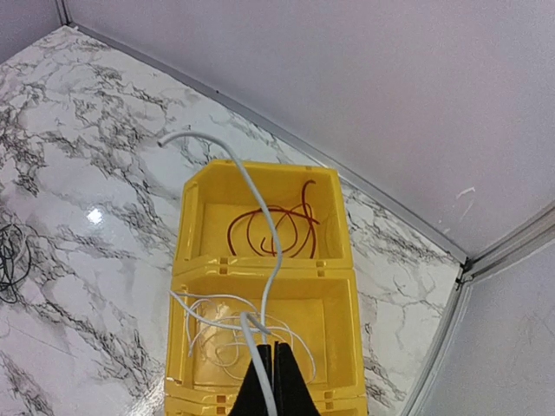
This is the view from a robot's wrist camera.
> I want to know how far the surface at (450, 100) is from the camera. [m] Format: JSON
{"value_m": 0.282}
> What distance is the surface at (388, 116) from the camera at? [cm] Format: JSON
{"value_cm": 35.1}
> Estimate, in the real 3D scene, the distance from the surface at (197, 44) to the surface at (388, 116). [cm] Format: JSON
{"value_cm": 34.0}
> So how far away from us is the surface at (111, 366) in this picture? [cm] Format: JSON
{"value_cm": 26.0}
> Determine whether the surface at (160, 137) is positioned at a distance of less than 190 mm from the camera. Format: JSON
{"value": false}
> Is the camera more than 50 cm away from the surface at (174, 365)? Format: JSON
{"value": false}
